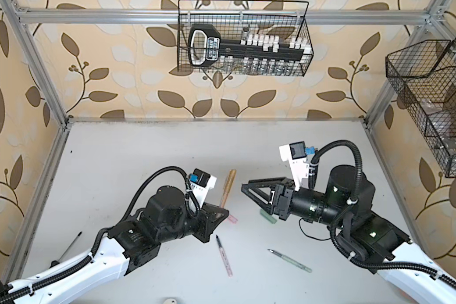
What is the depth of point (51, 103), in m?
1.19
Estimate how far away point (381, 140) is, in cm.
120.9
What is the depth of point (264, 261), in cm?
88.6
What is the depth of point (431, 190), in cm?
95.1
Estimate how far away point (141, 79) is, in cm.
112.1
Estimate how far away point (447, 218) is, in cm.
88.5
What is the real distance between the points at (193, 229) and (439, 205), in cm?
73.5
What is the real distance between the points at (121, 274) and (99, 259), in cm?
5.9
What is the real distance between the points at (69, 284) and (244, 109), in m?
0.91
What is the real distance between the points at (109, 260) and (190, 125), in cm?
75.4
